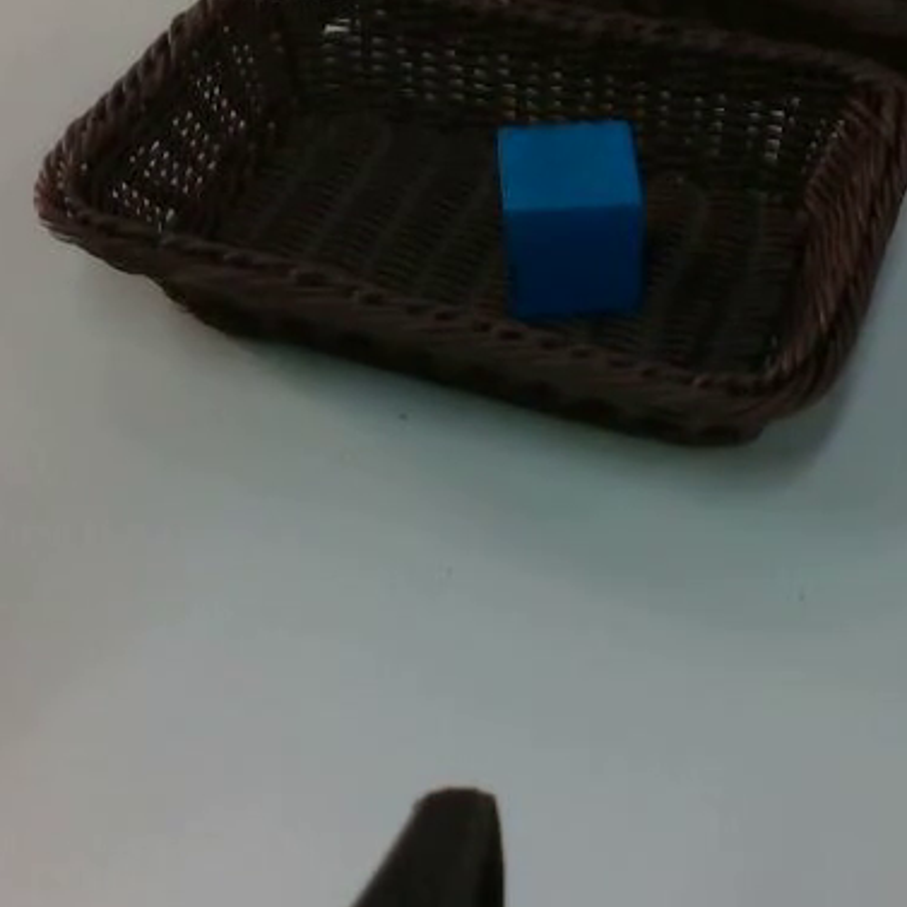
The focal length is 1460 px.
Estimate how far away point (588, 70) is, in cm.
59.9
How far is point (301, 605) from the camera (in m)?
0.472
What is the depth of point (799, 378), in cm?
45.5
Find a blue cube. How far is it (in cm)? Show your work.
Pixel: (573, 200)
Edges: (566, 126), (580, 313)
Apparent span = √((580 − 566)² + (313 − 126)²) = 188 px
True span ≈ 6.8 cm
Distance from the camera = focal length × true span ÷ apparent span = 1460 × 6.8 ÷ 188 = 52.8 cm
